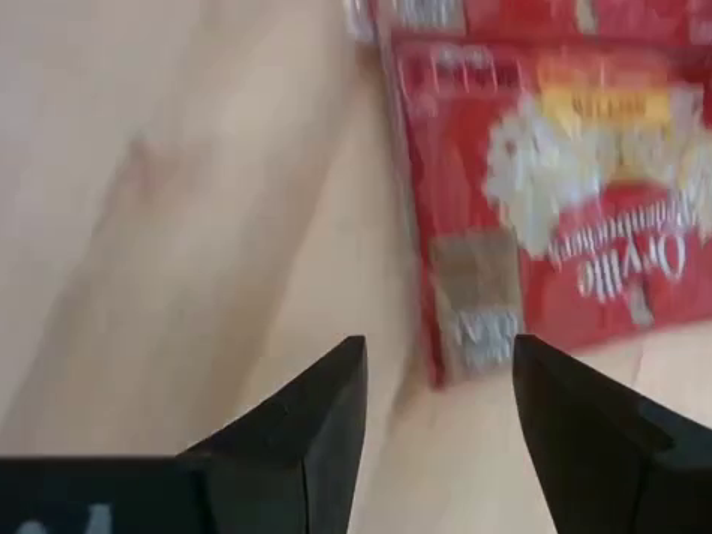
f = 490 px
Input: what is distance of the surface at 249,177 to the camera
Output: It's 130 mm away.
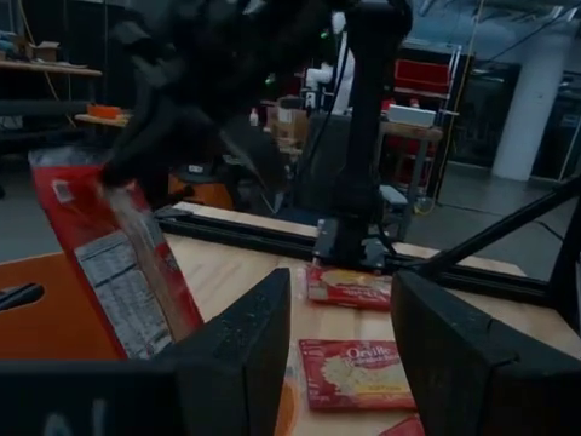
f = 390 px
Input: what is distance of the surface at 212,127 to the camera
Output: It's 275 mm away.
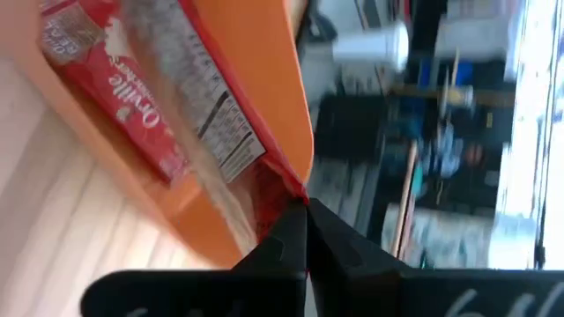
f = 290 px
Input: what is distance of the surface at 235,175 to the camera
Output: It's 120 mm away.
